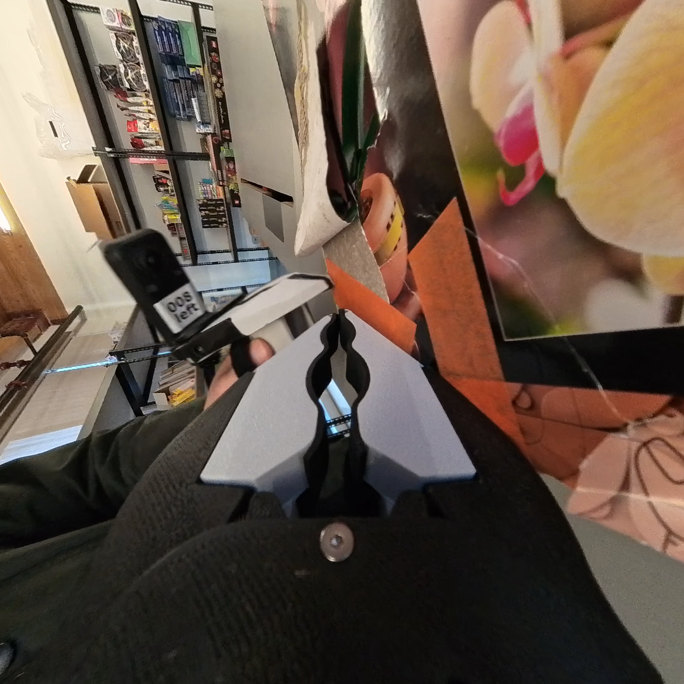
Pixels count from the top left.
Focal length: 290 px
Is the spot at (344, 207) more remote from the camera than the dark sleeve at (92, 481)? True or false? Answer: false
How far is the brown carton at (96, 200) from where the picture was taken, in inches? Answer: ~121.1 inches
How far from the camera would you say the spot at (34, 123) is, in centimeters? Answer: ~300.6 centimeters
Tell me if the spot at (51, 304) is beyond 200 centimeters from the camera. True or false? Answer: true
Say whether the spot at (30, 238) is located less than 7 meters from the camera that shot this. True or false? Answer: true
